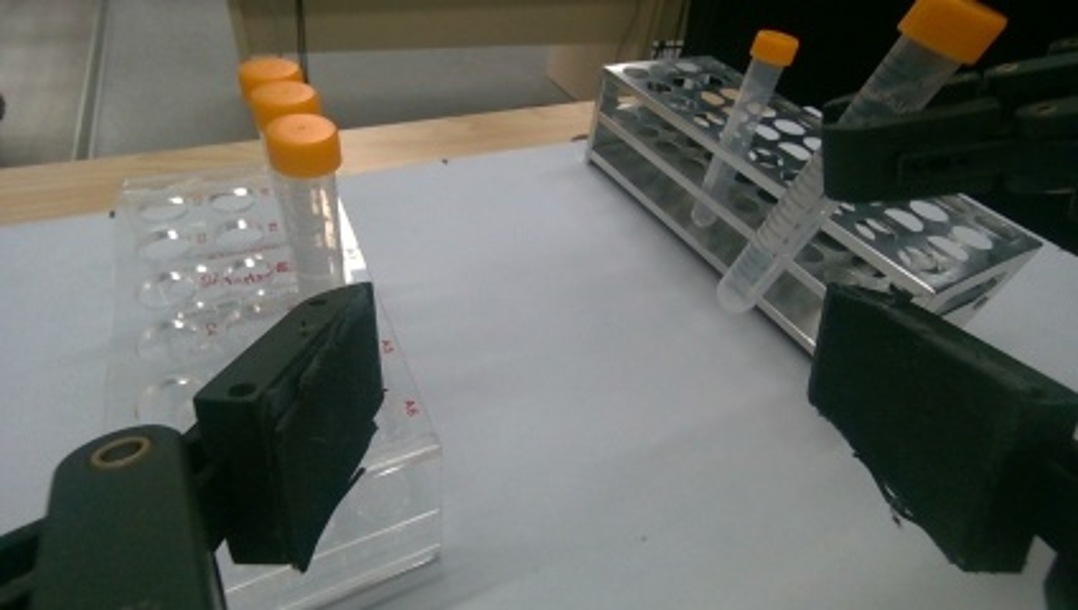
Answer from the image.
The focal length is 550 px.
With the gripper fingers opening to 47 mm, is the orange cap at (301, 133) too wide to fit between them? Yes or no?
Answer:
No
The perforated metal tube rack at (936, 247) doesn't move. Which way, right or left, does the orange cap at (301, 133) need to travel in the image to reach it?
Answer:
right
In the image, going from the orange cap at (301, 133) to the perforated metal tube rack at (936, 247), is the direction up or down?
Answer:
down
